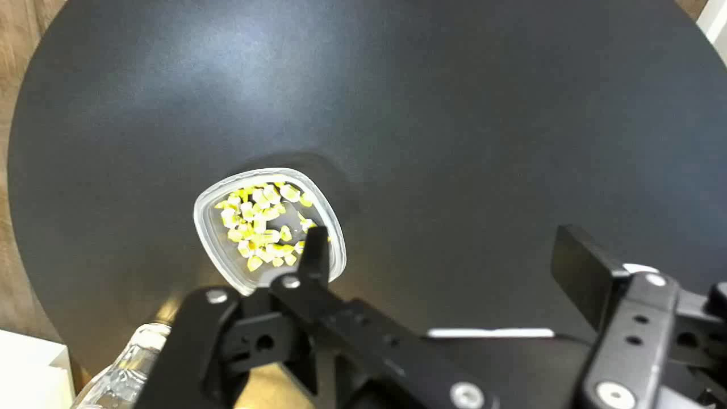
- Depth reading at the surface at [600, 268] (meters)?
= 0.130
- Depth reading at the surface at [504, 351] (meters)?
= 0.092
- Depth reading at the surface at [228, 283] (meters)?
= 0.629
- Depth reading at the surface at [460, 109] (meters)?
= 0.473
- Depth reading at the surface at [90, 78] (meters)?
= 0.503
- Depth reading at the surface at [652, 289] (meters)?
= 0.112
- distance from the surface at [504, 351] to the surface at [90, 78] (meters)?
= 0.578
